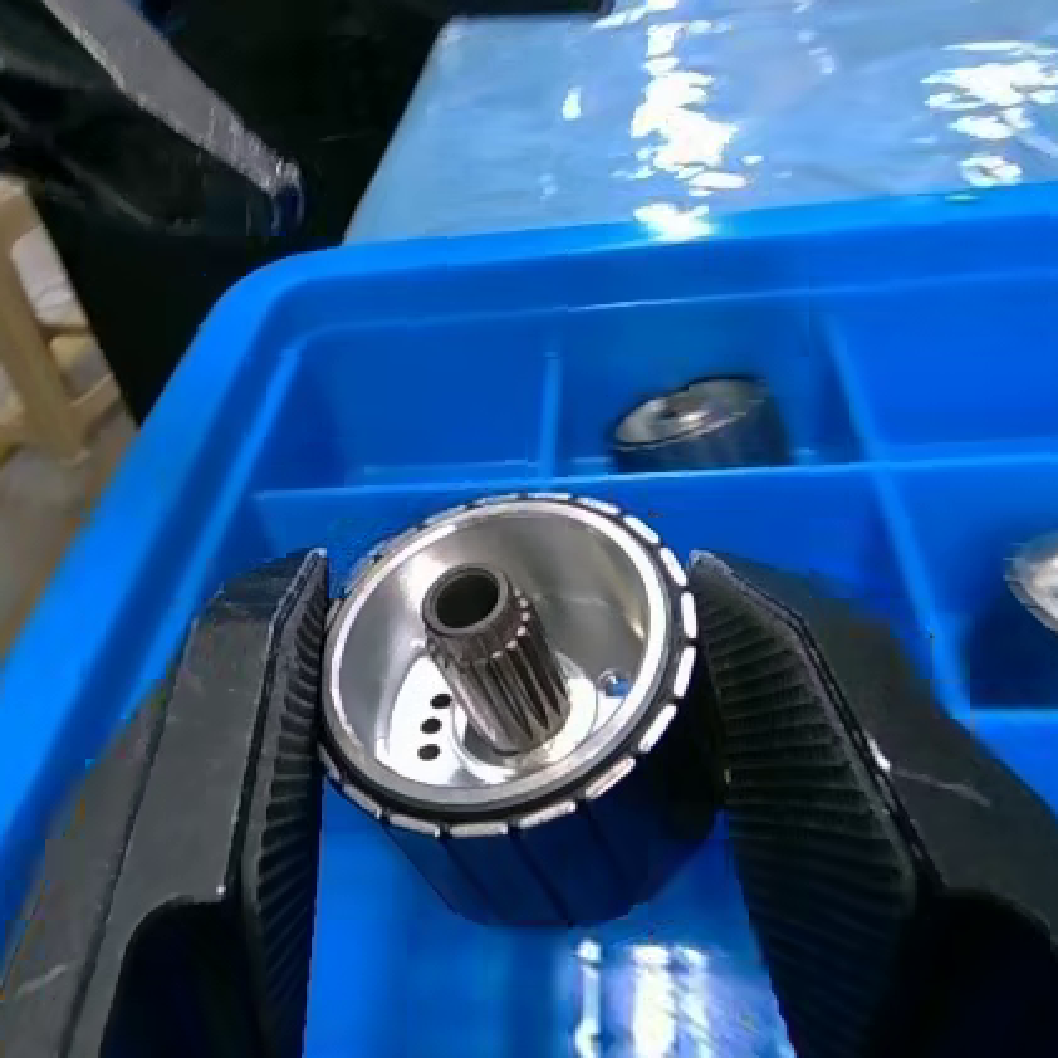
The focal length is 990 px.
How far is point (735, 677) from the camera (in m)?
0.084
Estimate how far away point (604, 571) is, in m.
0.095
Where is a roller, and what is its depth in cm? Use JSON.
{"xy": [508, 702], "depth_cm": 8.6}
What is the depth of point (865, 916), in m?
0.063
